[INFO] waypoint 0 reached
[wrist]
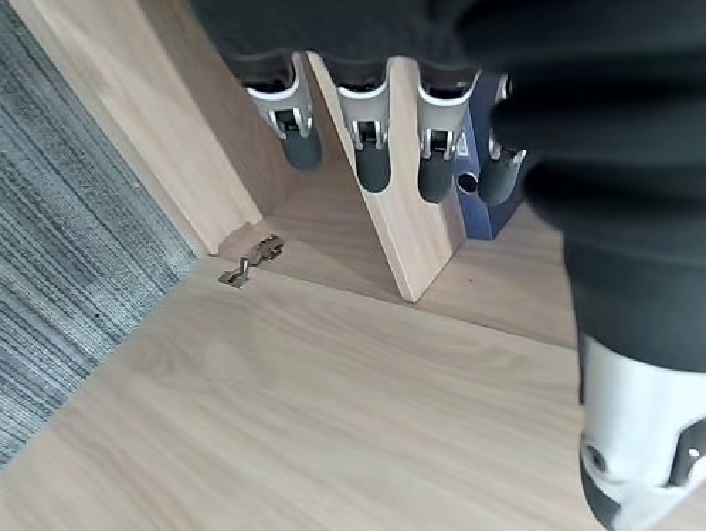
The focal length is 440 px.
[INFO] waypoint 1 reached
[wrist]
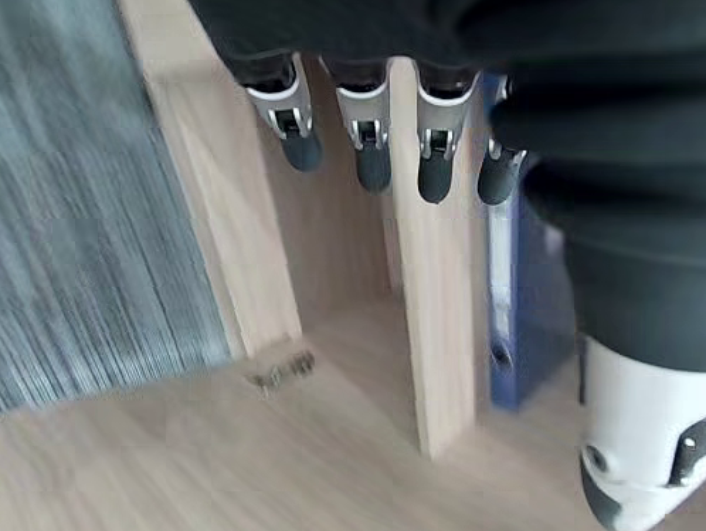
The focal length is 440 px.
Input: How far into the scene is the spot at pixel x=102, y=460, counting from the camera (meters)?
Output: Estimated at 0.611 metres.
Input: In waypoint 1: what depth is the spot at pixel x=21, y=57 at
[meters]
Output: Approximately 0.552 metres.
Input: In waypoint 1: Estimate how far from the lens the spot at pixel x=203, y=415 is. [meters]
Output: It's about 0.641 metres away.
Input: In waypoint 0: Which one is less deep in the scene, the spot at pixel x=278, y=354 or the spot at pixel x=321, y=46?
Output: The spot at pixel x=321, y=46 is in front.
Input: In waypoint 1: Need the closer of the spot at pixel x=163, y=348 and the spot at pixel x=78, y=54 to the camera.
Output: Closer: the spot at pixel x=78, y=54
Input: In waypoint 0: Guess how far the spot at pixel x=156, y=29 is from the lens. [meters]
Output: Its depth is about 0.604 metres.
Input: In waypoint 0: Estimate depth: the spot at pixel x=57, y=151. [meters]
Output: The spot at pixel x=57, y=151 sits about 0.607 metres away.
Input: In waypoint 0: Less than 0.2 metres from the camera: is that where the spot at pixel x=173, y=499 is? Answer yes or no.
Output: No
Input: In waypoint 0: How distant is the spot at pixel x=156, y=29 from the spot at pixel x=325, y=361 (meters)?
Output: roughly 0.456 metres
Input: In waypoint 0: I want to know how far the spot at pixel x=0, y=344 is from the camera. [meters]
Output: 0.592 metres, roughly.
